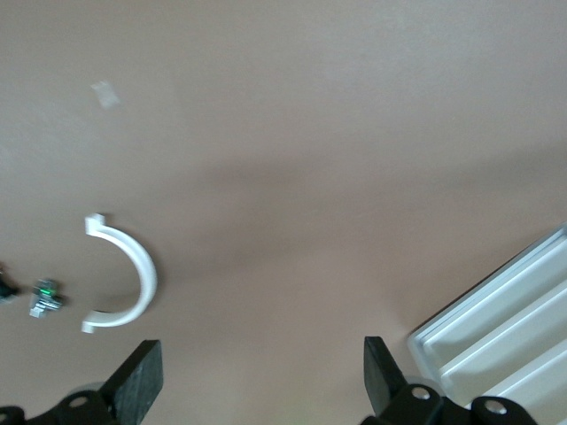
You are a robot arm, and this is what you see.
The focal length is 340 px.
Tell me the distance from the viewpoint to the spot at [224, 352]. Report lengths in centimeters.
~56 cm.
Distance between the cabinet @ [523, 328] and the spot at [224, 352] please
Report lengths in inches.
~17 in.
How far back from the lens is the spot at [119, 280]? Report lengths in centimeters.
~53 cm.
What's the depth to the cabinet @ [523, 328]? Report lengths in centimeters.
~43 cm.
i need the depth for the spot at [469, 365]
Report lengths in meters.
~0.44 m.
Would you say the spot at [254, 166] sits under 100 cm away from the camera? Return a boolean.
True
